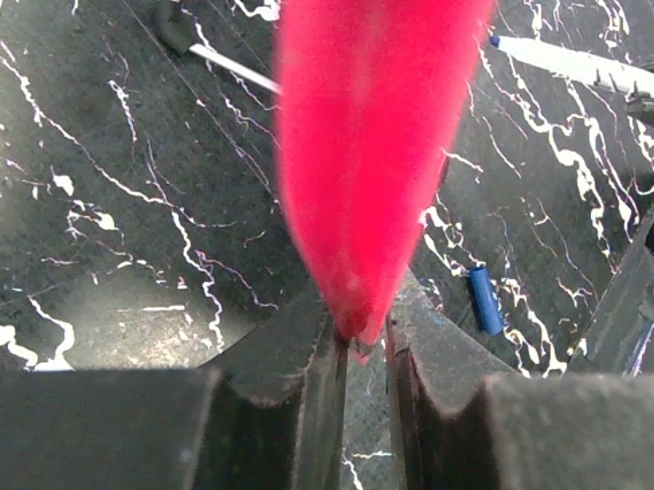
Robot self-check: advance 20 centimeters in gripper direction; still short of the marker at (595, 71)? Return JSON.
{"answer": false}

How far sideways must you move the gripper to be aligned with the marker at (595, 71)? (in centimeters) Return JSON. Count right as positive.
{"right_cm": 8.0}

